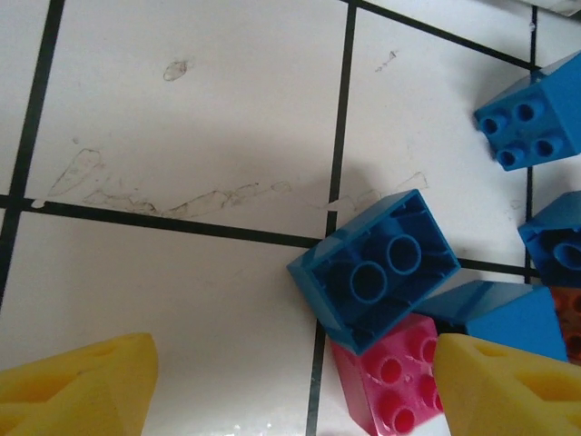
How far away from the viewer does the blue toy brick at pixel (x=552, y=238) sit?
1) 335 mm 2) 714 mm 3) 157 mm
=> 3
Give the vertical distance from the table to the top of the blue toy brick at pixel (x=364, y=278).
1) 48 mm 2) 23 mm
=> 2
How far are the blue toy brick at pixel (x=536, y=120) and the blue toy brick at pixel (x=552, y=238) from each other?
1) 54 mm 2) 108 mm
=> 1
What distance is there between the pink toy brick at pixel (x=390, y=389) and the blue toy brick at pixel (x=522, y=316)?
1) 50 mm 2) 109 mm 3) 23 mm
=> 1
